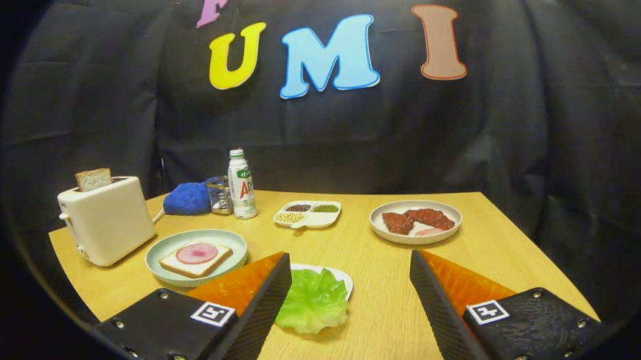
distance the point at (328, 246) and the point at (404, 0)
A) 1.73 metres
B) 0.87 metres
B) 0.87 metres
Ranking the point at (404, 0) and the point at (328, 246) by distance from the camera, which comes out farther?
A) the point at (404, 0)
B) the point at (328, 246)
A) the point at (404, 0)
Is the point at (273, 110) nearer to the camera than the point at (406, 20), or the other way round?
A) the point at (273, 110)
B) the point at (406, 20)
B) the point at (406, 20)
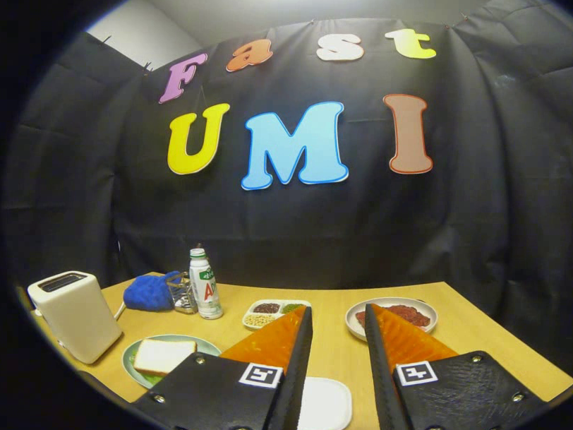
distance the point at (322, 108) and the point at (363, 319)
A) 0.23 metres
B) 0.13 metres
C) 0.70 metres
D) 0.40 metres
C) 0.70 metres
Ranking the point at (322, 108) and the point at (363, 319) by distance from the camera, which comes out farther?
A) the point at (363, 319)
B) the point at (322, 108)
B) the point at (322, 108)
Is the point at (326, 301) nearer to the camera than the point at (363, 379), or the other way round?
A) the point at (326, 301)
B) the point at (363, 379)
B) the point at (363, 379)
